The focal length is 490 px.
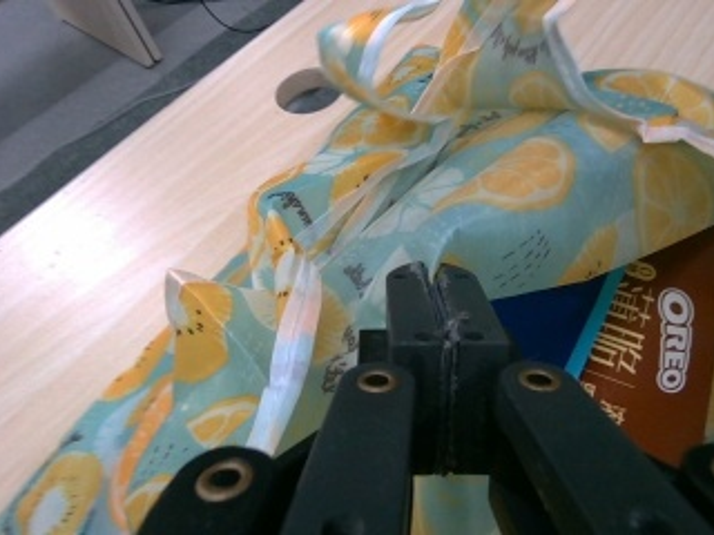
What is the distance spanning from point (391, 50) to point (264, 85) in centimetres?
9.8

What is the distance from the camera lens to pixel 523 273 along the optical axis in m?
0.150

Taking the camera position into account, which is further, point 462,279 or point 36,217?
point 36,217

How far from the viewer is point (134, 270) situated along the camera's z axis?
11.68 inches

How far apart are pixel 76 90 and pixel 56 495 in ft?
5.469

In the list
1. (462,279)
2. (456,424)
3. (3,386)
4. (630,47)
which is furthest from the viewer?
(630,47)

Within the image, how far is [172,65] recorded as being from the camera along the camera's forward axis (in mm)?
1529

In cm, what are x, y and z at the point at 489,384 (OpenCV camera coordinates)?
(2.2, 1.9, 7.8)

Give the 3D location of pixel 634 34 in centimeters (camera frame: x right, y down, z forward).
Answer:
(19.2, -16.1, 32.1)

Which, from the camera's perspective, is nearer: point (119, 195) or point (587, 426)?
point (587, 426)

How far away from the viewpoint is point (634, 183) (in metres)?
0.161

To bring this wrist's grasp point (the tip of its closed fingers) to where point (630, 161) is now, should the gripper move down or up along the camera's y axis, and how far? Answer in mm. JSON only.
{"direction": "up", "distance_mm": 44}

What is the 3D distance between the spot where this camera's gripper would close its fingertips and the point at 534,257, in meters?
0.056

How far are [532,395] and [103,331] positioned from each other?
0.269 meters

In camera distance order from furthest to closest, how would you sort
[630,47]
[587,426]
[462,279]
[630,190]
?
1. [630,47]
2. [630,190]
3. [462,279]
4. [587,426]

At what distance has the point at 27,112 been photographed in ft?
5.052

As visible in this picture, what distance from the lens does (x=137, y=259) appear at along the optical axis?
0.985ft

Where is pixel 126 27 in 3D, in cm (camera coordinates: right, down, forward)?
(-66.5, -69.3, 143.6)

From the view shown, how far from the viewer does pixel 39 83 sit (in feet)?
5.270

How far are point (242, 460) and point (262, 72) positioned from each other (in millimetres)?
364

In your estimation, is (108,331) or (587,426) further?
(108,331)

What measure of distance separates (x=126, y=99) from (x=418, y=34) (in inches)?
54.38

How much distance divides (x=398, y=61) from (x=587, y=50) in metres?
0.131

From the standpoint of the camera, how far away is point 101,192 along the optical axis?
33.8cm

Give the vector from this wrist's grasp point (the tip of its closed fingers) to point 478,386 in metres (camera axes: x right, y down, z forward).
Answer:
(0.003, 0.012, -0.034)

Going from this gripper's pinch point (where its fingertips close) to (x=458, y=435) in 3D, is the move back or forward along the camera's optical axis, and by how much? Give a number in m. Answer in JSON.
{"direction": "back", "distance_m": 0.033}

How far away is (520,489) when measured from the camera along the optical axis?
0.066 metres
